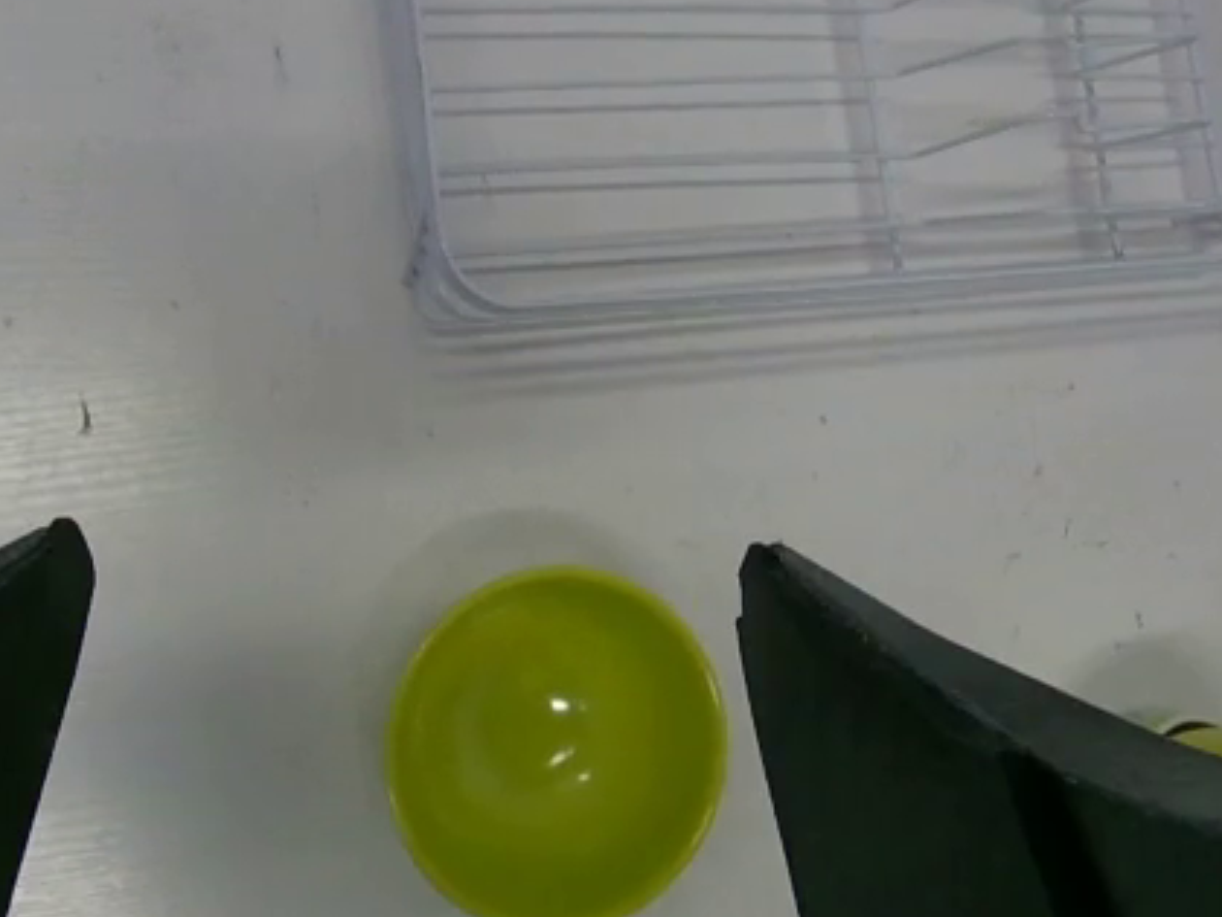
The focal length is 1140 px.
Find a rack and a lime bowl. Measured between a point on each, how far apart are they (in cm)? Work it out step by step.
Rack: pixel (787, 13), depth ~ 46.6 cm
Lime bowl: pixel (560, 711), depth ~ 39.3 cm
Offset across the image ~ 28.6 cm
Depth offset = 46.6 - 39.3 = 7.3 cm
Straight-line distance = sqrt(offset across the image**2 + depth offset**2) = sqrt(28.6**2 + 7.3**2) = 29.5 cm
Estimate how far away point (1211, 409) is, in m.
0.505
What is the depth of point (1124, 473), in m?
0.489
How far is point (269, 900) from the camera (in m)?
0.380
